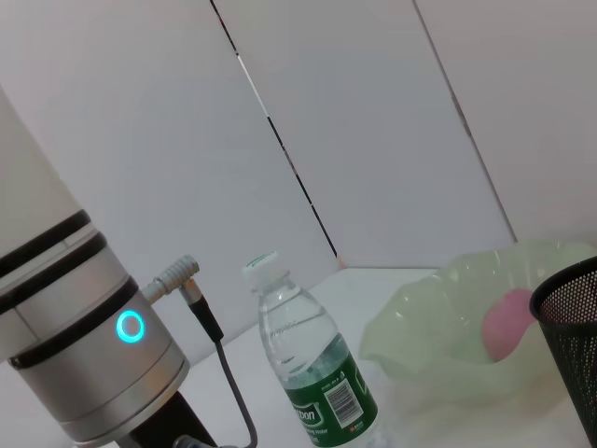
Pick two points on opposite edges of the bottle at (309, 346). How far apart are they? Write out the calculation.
Real size ≈ 5.8 cm
Edge pixels: (271, 366), (339, 332)
Size in pixels = sqrt((339 - 271)^2 + (366 - 332)^2) = 76 px
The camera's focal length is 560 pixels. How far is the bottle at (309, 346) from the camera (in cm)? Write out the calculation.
Distance = focal length * real size / size in pixels = 560 * 5.8 / 76 = 42.7 cm
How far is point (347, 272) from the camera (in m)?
0.953
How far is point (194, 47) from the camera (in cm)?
88.4
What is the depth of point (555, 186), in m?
0.547
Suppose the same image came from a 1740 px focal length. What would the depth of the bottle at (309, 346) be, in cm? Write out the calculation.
Distance = focal length * real size / size in pixels = 1740 * 5.8 / 76 = 132.8 cm
